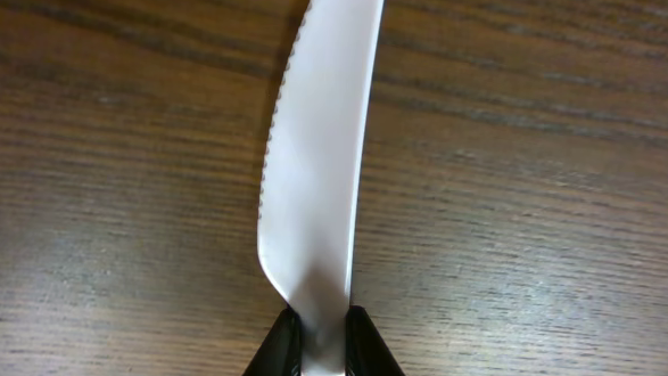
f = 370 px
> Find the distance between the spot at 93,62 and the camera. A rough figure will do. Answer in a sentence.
The depth is 7 cm.
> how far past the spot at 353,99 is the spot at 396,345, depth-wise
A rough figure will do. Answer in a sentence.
I'd say 2 cm.
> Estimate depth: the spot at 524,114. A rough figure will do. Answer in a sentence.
The spot at 524,114 sits about 9 cm away.
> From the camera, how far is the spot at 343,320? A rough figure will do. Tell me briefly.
About 9 cm from the camera.
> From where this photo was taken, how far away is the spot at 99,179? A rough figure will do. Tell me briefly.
Somewhere near 8 cm.
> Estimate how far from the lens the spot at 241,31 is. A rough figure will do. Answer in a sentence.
The depth is 7 cm.
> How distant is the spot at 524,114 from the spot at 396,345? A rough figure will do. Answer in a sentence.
I get 7 cm.
